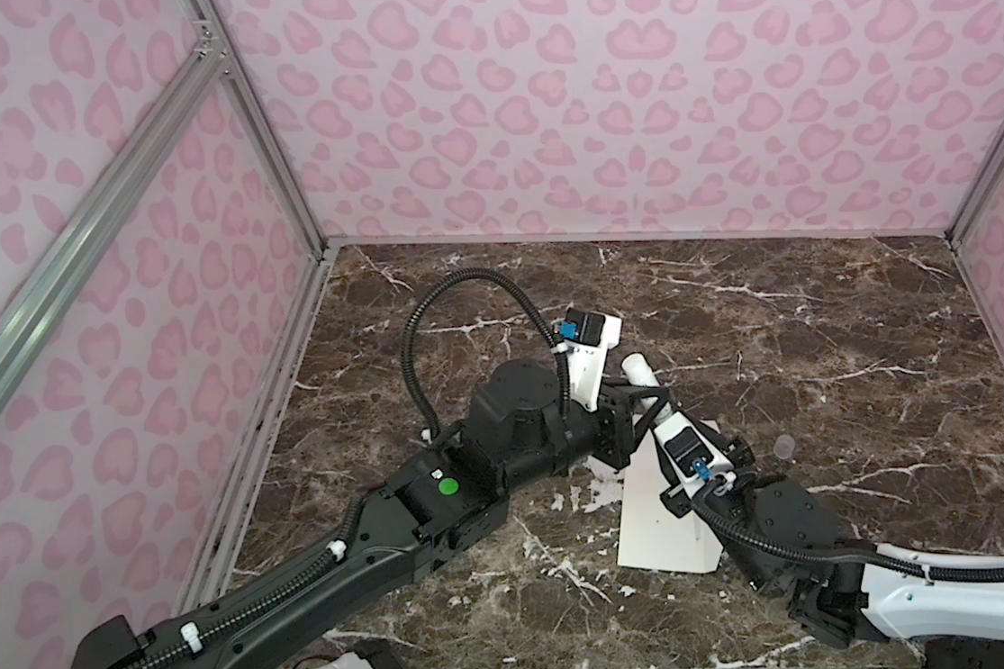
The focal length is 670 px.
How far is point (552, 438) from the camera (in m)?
0.603
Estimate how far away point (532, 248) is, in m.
1.220
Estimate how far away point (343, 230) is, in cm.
126.7
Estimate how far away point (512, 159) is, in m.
1.142
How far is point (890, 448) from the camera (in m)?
0.965
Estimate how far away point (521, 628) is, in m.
0.815
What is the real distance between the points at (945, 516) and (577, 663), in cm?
51.8
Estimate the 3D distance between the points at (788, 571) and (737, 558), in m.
0.049
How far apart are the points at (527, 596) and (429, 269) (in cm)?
59.1
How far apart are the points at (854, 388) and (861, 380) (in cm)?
1.9
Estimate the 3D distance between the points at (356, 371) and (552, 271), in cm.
36.4
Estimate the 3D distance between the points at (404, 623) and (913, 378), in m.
0.800
